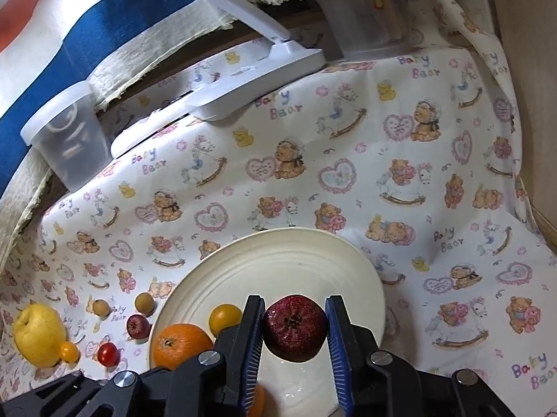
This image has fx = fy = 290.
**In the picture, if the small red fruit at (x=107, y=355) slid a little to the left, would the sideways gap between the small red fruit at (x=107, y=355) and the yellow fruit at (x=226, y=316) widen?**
Yes.

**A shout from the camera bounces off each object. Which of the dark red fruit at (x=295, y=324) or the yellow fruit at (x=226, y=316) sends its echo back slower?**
The yellow fruit.

